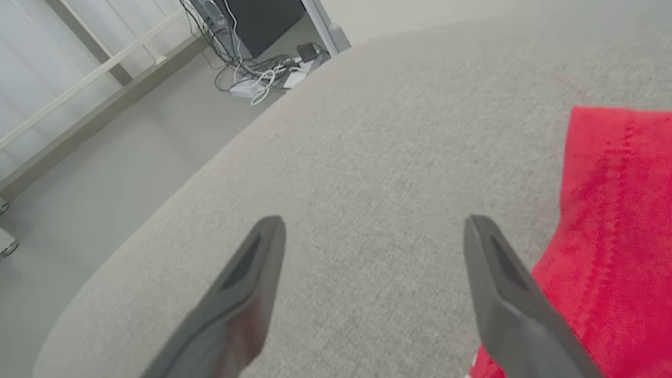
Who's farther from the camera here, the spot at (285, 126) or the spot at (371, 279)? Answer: spot at (285, 126)
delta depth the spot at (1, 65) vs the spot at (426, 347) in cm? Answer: 218.8
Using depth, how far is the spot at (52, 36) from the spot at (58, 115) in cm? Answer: 42.4
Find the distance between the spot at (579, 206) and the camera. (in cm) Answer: 12.5
